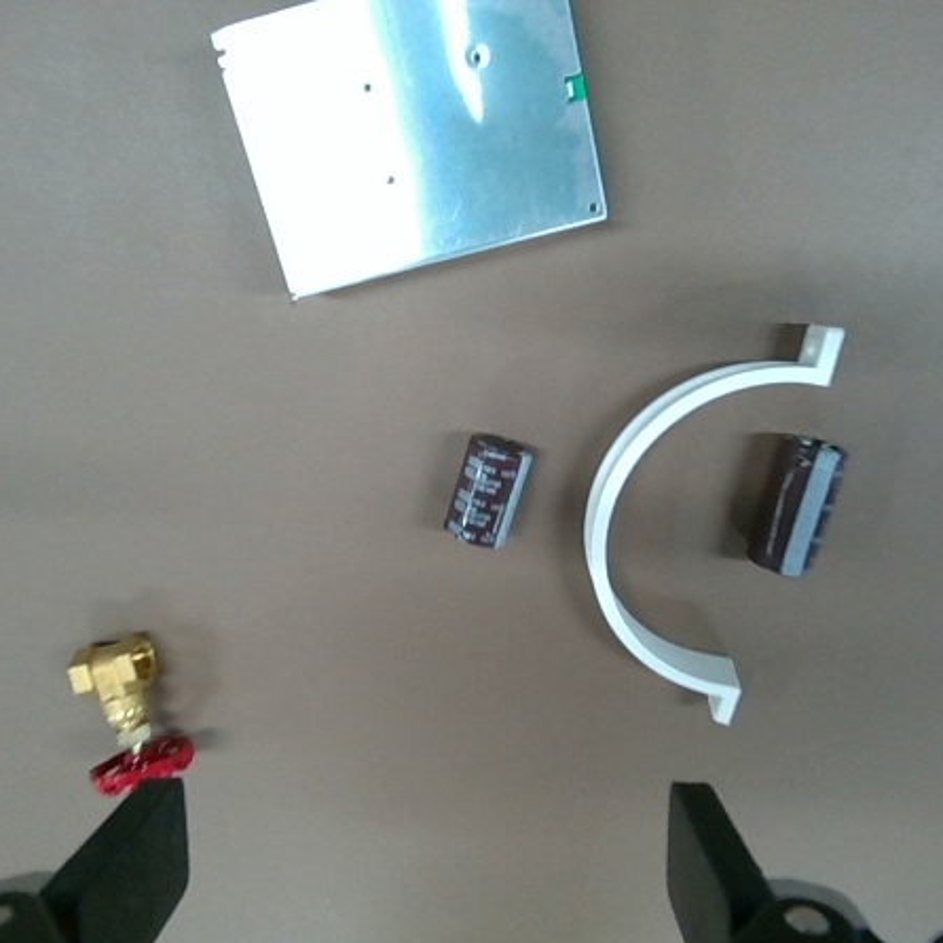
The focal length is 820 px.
The capacitor at (497, 464) length?
[1] 5 centimetres
[2] 3 centimetres
[3] 8 centimetres
=> [1]
I need the width of the capacitor at (497, 464).
[1] 3 centimetres
[2] 5 centimetres
=> [1]
